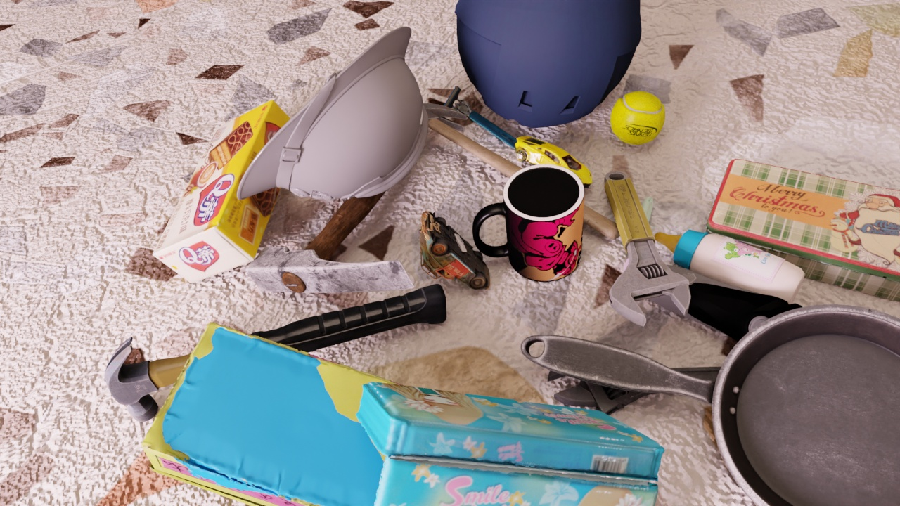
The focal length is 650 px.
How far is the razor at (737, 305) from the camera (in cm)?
62.6
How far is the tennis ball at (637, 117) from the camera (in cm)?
80.5
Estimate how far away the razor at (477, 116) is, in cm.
87.7
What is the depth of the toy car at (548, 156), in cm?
78.0
